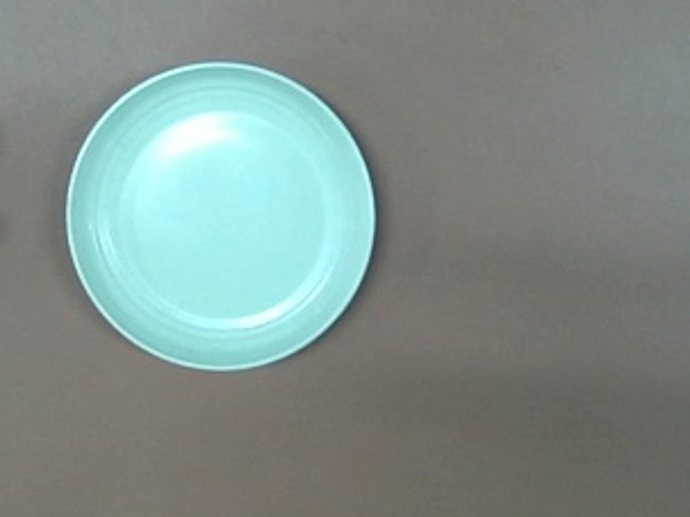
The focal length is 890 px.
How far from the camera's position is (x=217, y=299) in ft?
1.93

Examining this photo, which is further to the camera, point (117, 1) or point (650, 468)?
point (650, 468)

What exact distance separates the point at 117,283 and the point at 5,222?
0.09 metres

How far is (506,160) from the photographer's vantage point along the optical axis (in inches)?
23.32

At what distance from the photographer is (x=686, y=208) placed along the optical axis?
0.60 m

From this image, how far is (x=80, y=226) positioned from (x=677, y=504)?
1.476 ft

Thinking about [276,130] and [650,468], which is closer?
[276,130]

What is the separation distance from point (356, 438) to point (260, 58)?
26.6cm

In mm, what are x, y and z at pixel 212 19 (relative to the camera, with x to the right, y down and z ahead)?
(-87, -155, 568)

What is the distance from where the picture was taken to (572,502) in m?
0.63

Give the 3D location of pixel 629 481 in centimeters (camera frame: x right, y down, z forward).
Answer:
(19.4, 15.4, 63.0)

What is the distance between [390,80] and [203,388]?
0.24 metres

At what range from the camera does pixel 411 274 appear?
600 mm

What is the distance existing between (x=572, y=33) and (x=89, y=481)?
0.45 meters

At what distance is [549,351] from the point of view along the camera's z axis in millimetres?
613

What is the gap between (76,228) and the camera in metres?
0.56

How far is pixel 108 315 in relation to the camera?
567 millimetres

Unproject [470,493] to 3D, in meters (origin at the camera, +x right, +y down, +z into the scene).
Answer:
(0.085, 0.163, 0.625)

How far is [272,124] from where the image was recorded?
0.57 metres

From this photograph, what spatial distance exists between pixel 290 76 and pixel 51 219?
7.37 inches

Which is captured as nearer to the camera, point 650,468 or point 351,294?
point 351,294
